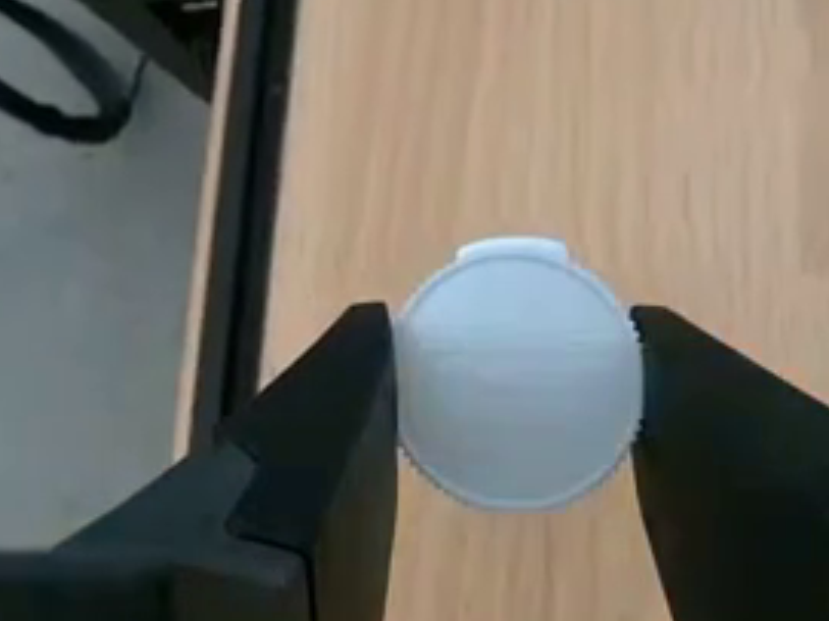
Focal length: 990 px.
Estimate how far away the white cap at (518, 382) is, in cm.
9.5
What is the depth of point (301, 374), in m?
0.088
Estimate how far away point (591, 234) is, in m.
0.170
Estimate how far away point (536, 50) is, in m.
0.179
